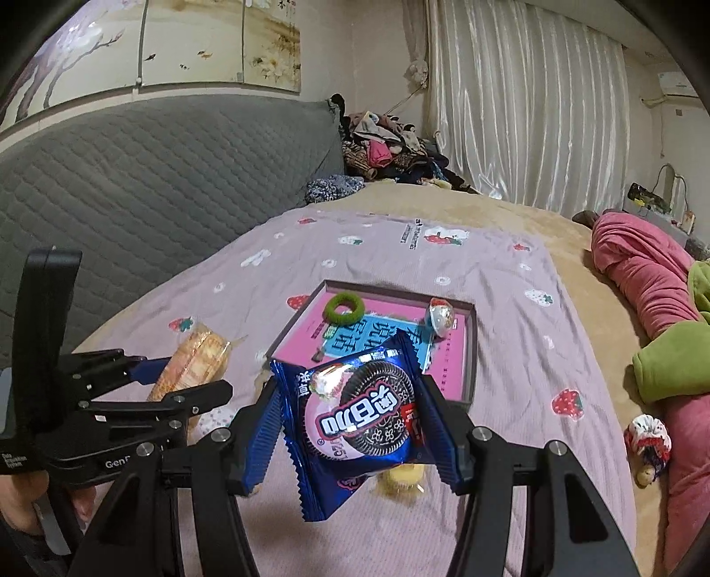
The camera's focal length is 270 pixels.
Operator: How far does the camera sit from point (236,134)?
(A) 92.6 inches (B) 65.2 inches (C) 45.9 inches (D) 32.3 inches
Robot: (D) 32.3 inches
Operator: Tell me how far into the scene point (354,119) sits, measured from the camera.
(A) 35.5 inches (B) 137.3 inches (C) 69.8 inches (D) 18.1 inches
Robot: (C) 69.8 inches
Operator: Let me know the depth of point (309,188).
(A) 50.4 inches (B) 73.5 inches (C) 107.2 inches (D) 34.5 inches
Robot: (A) 50.4 inches
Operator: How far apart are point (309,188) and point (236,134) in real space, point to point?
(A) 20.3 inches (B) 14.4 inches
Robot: (A) 20.3 inches
